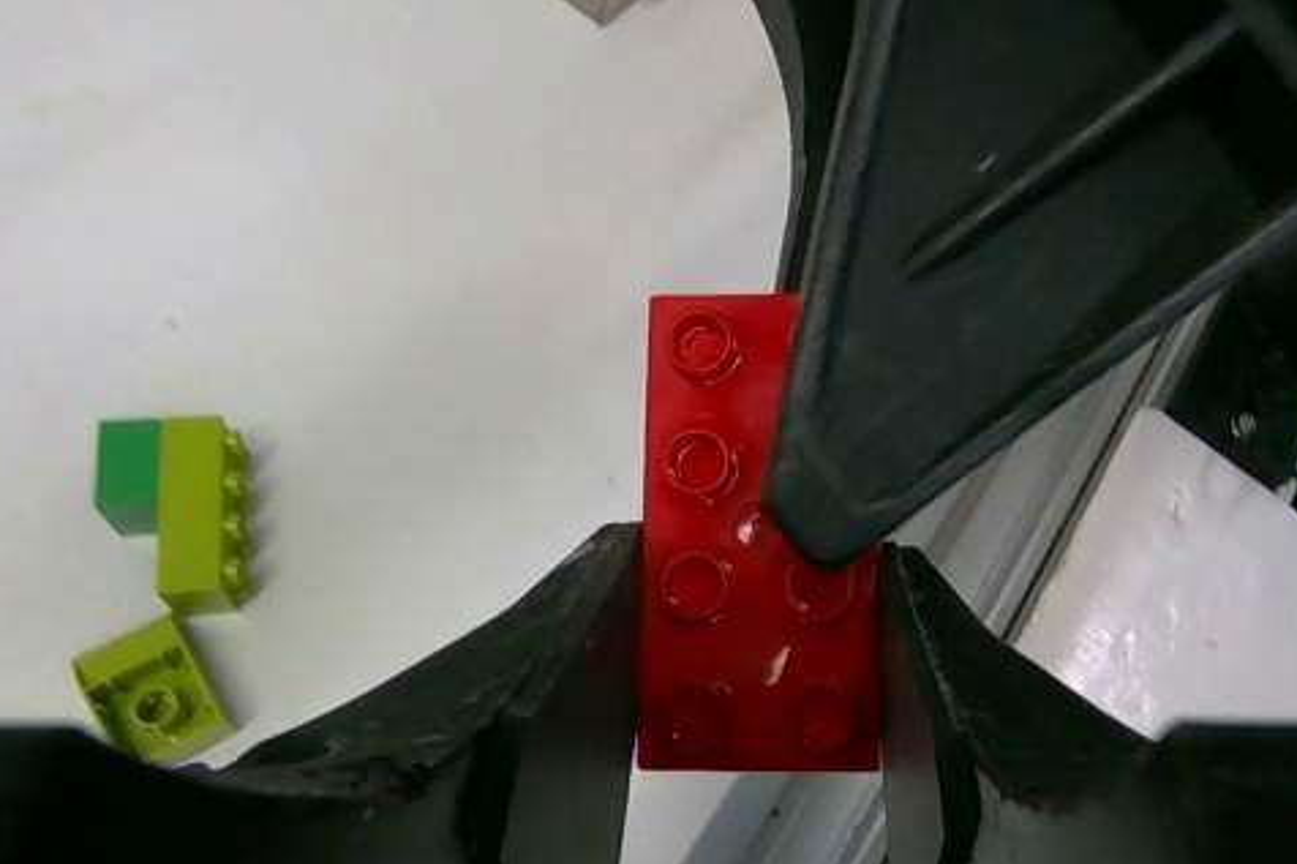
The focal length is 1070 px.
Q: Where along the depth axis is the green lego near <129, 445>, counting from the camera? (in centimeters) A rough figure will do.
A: 36 centimeters
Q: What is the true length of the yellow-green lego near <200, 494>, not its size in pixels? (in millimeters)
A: 67 millimeters
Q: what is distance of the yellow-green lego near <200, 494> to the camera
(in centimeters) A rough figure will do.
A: 36 centimeters
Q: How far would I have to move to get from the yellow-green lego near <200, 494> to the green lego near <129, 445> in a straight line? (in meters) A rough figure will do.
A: 0.03 meters
